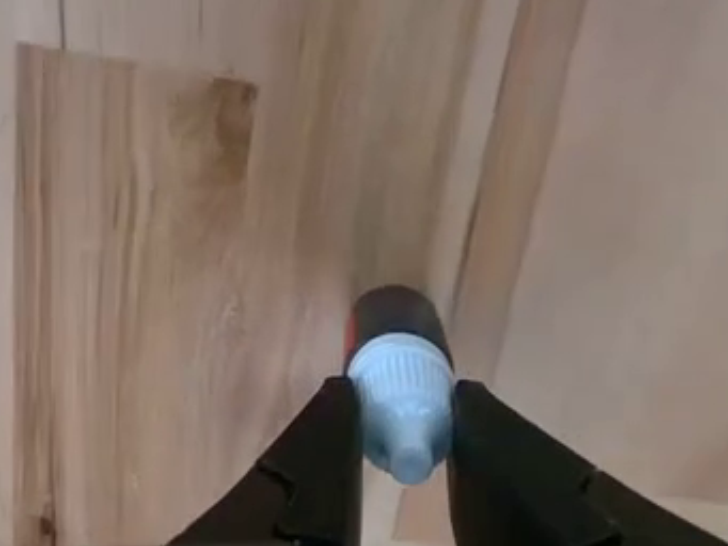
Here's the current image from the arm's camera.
Query: The point at [650, 487] is how far from the camera? No need to be exact.
Result: 16 centimeters
Query: Length of the straight line joining the point at [306, 118] and the small dropper bottle at pixel [402, 374]? No need to be exact.
Result: 5 centimeters
Query: depth of the point at [150, 510] relative to the small dropper bottle at pixel [402, 374], how much more
No need to be exact.
Result: 5 centimeters
Query: How much is the distance from the point at [699, 109] to the point at [650, 487]? No need to be exact.
Result: 9 centimeters
Query: Work out how far the point at [378, 365] is from the camera's viewpoint. No need to be exact.
Result: 11 centimeters
Query: I need to know if the point at [581, 182] is closer than 20 centimeters to the camera. Write 1 for yes and 0 for no.
Result: 1
Query: How far is the point at [306, 118] from where the picture was taken? No need to be exact.
Result: 13 centimeters
